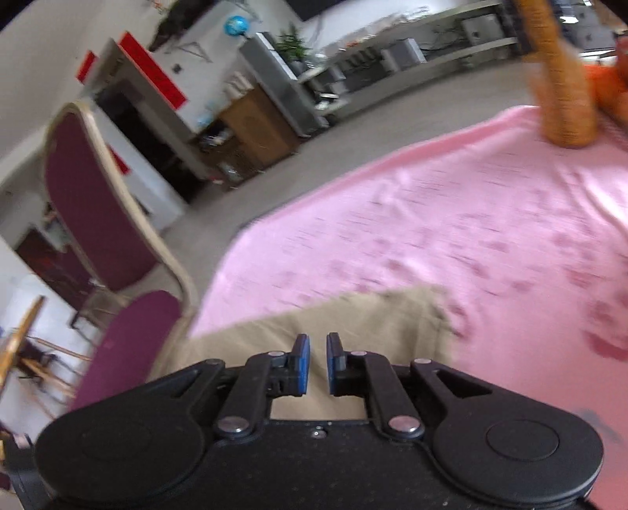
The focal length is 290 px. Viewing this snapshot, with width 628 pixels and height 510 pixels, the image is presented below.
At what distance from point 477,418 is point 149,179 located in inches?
141.58

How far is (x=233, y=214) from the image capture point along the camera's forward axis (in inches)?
78.81

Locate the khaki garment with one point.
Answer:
(353, 325)

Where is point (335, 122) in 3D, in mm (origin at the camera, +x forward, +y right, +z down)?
(2038, 106, -1156)

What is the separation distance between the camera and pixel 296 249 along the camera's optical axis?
40.6cm

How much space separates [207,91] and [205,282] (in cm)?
166.5

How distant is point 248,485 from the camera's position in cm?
3.9

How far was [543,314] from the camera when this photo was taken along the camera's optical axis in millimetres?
163

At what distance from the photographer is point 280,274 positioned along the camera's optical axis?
39.0 centimetres

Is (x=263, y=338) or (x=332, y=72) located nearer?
(x=263, y=338)

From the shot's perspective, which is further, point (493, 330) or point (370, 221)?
point (370, 221)

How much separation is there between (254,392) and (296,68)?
2.281 metres

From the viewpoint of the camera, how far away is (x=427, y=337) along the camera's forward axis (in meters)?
0.189

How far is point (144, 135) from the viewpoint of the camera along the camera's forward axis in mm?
2925

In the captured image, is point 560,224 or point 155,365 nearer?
point 560,224

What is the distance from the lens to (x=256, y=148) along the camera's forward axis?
206.4 cm

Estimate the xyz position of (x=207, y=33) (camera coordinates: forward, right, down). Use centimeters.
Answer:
(158.9, -89.3, -187.7)

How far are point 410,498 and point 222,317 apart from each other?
39.9 centimetres
